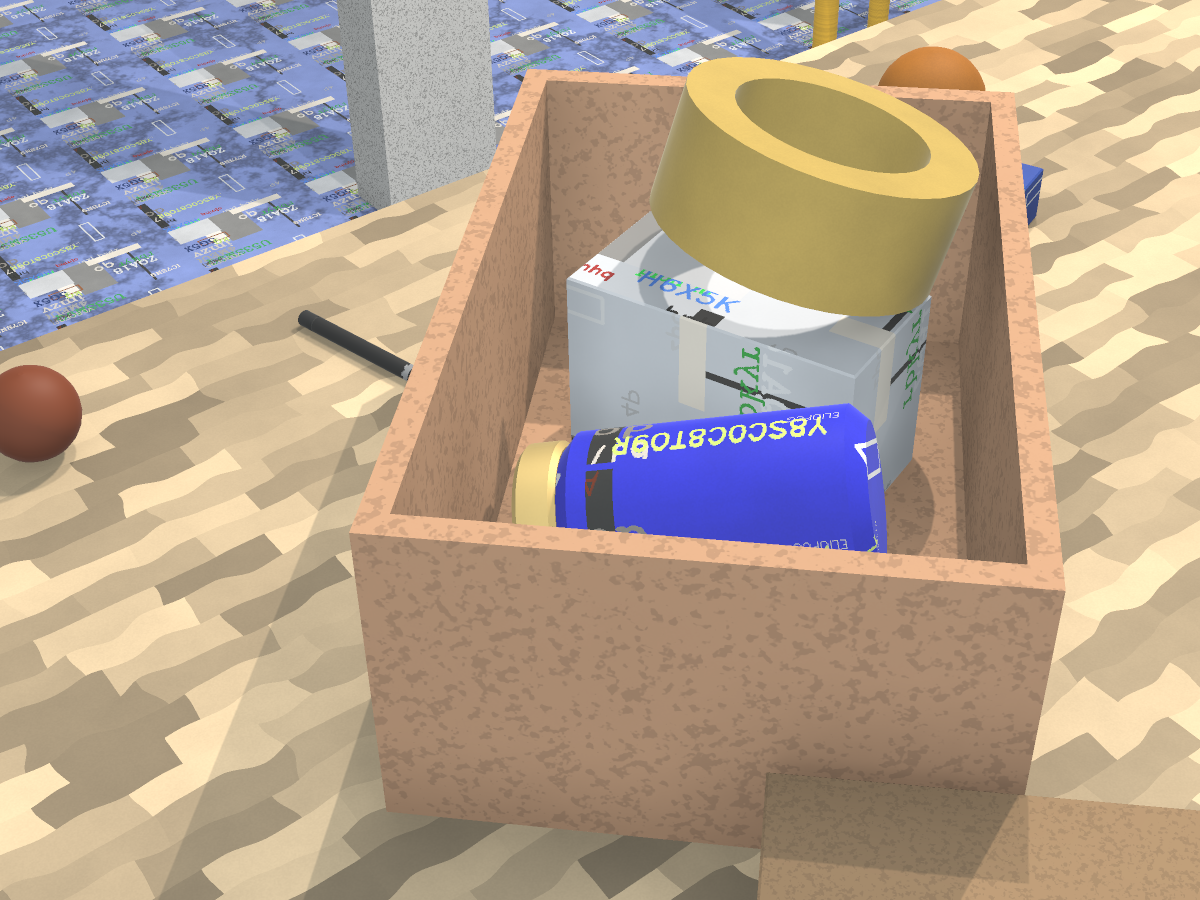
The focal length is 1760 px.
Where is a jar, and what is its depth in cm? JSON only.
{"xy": [716, 480], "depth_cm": 56.2}
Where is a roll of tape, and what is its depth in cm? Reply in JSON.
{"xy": [806, 201], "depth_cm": 60.4}
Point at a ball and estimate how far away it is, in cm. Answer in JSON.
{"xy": [37, 413], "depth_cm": 69.8}
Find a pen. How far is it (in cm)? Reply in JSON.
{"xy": [355, 344], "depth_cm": 77.6}
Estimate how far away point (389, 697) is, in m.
0.541
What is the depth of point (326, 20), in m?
2.746
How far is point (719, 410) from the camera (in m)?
0.667
